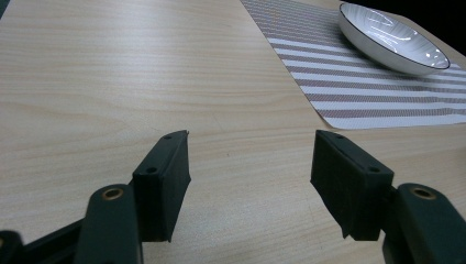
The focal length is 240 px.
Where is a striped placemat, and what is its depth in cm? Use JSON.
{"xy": [363, 96], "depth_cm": 27.1}
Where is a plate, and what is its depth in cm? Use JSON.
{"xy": [405, 59], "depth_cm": 30.1}
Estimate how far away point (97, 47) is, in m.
0.188
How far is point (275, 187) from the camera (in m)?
0.151
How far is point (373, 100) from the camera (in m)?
0.270
